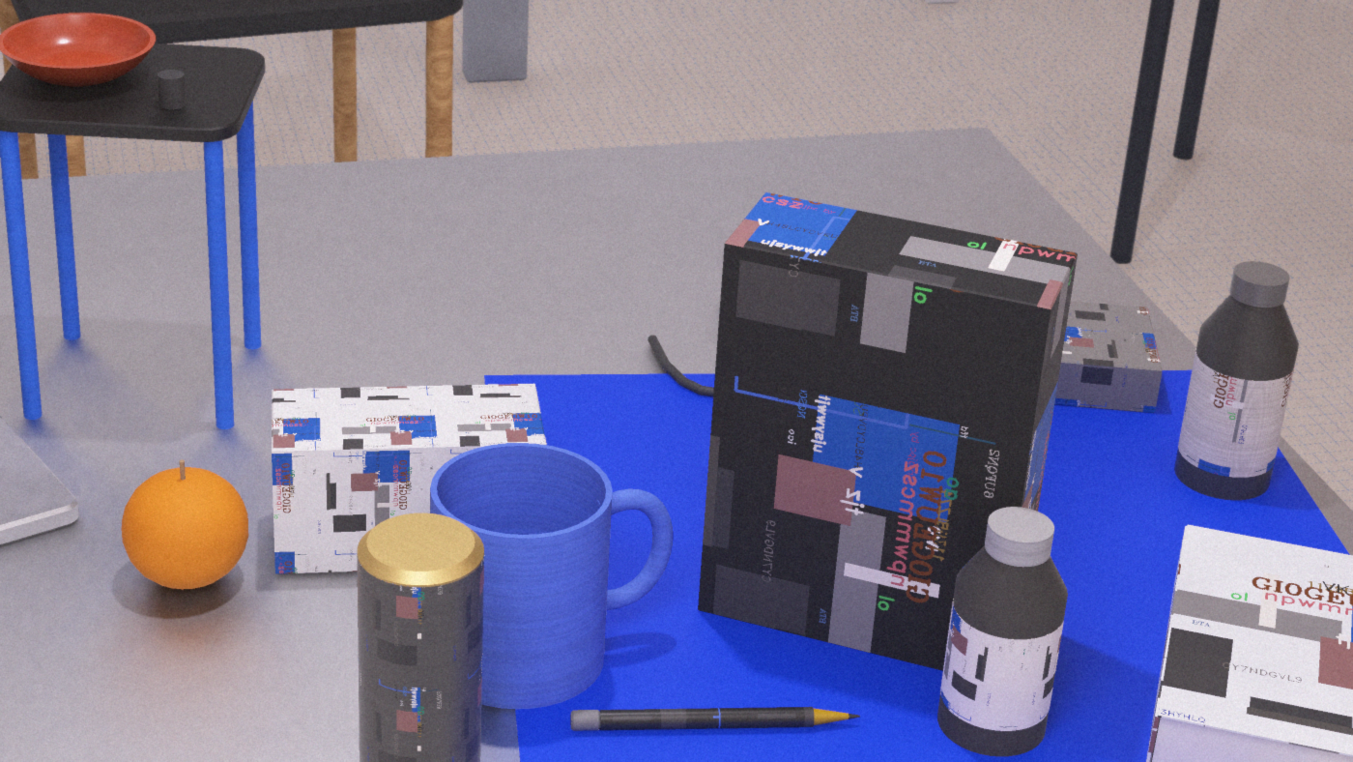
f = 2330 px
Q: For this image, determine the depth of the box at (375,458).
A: 115.9cm
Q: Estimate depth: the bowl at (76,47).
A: 128.9cm
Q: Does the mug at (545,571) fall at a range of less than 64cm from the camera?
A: no
